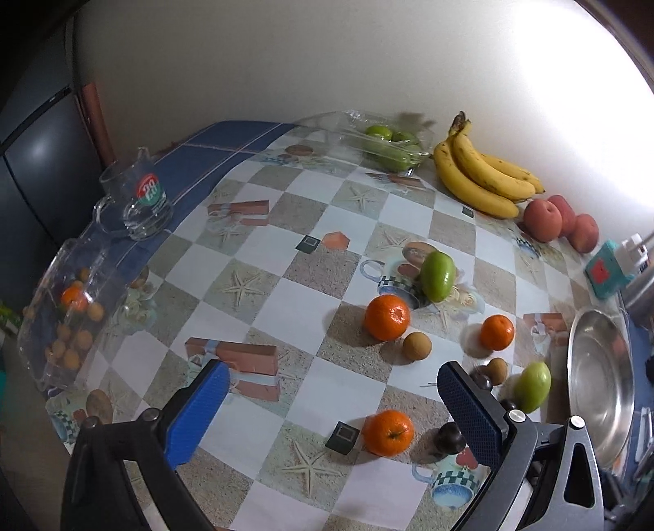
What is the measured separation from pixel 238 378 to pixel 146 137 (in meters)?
1.014

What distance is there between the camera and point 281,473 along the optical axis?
157 millimetres

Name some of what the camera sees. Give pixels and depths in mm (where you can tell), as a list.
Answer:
- orange [387, 433]: 153 mm
- dark plum [449, 437]: 157 mm
- checked tablecloth [286, 253]: 275 mm
- small brown longan [417, 346]: 200 mm
- clear container [61, 311]

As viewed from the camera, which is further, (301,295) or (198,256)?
(198,256)

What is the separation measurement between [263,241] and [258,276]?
50 millimetres

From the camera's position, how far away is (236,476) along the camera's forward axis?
152 mm

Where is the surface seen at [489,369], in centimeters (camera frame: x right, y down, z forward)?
(14.6, 7.5, 19.0)

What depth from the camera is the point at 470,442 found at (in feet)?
0.228

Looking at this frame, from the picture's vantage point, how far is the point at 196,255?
10.65 inches

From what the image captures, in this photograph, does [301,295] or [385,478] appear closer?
[385,478]

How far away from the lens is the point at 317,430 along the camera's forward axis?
17.9cm

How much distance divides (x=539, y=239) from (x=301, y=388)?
16.59 inches

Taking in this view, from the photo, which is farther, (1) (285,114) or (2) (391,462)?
(1) (285,114)

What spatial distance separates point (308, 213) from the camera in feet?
1.010

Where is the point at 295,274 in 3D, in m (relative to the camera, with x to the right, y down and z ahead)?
(-0.037, -0.013, 0.260)

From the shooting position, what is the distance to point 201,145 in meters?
0.442

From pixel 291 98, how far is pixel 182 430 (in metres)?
0.603

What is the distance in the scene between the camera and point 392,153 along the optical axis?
345 mm
